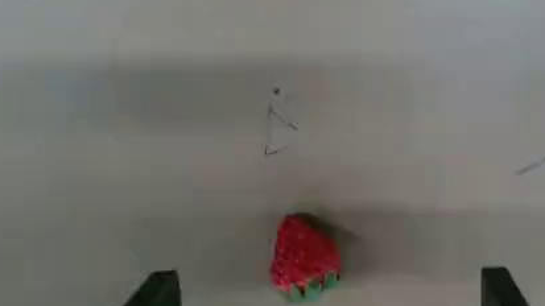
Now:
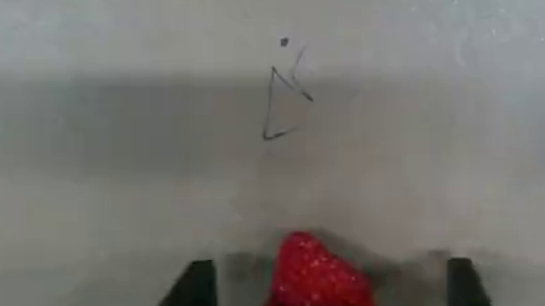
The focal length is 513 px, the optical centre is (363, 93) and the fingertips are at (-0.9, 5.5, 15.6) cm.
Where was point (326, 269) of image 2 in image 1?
[310, 239]
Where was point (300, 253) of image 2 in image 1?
[292, 230]
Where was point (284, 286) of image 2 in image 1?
[281, 250]
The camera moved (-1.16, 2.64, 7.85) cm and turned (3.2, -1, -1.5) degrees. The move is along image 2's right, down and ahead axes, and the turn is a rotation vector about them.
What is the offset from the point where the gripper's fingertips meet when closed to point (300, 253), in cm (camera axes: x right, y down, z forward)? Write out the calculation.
Same point in image 1: (292, 230)
Lens distortion: small
Without the rotation = (292, 230) rotated by (-3.2, 1, 1.5) degrees = (296, 259)
Shift in y = 259 - 253 = 6 px, too small to triangulate
Depth by eye ≈ 14.8 cm
Right of the camera = (x - centre x) * depth / focal length = (300 - 363) * 14.8 / 513 = -1.8 cm
Down from the camera = (y - centre y) * depth / focal length = (253 - 93) * 14.8 / 513 = 4.6 cm
Offset = (right, down, depth) - fingertips = (-1.8, 4.6, 14.8) - (-0.9, 5.5, 15.6) = (-0.9, -0.9, -0.8) cm
Between the fingers? yes
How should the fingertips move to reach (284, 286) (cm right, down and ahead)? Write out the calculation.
Same point in image 1: (281, 250)
Lens distortion: small
Without the rotation = (281, 250) rotated by (-3.2, 1, 1.5) degrees = (284, 279)
Shift in y = 279 - 286 = -7 px, too small to triangulate
Depth by eye ≈ 14.3 cm
Right of the camera = (x - centre x) * depth / focal length = (284 - 363) * 14.3 / 513 = -2.2 cm
Down from the camera = (y - centre y) * depth / focal length = (286 - 93) * 14.3 / 513 = 5.4 cm
Offset = (right, down, depth) - fingertips = (-2.2, 5.4, 14.3) - (-0.9, 5.5, 15.6) = (-1.3, -0.1, -1.3) cm
Between the fingers? yes
